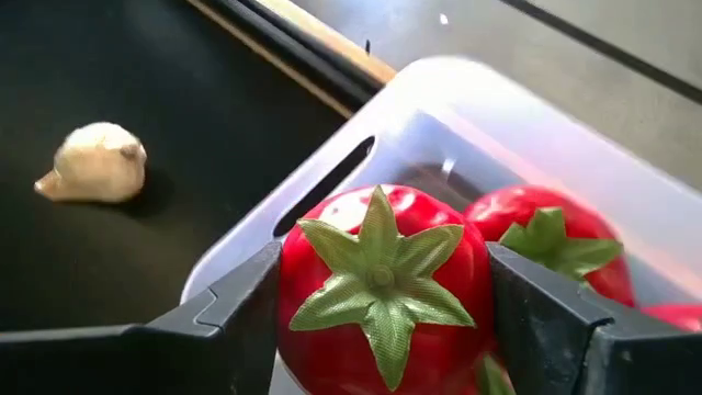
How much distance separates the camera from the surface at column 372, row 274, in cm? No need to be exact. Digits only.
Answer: 9
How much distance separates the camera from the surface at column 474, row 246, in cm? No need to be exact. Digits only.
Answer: 10
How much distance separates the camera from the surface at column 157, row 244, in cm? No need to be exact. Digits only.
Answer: 20
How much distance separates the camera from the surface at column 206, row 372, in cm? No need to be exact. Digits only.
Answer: 5
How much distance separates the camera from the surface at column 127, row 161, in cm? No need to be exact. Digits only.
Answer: 19
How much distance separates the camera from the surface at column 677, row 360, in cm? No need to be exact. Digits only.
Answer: 5
